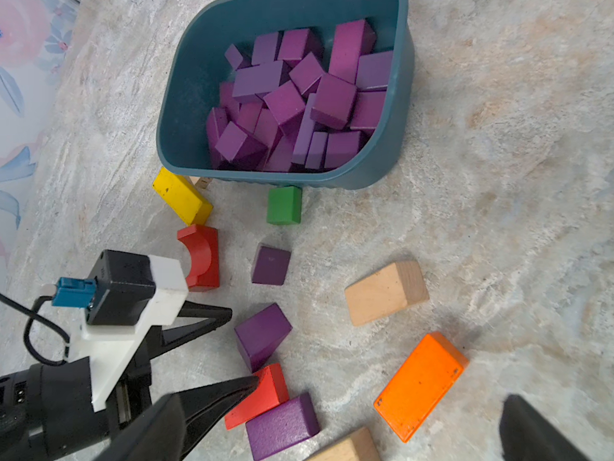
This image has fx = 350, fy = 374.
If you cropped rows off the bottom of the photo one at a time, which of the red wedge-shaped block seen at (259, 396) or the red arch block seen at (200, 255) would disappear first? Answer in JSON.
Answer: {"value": "the red wedge-shaped block"}
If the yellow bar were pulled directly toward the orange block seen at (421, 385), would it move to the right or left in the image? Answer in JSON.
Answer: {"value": "right"}
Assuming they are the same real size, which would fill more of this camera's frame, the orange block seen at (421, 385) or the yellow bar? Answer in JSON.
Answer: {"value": "the orange block"}
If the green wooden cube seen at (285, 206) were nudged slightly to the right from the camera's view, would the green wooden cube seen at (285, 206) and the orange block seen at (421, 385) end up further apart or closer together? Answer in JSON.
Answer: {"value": "closer together"}
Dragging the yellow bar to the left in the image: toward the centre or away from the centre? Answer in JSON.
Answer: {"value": "away from the centre"}
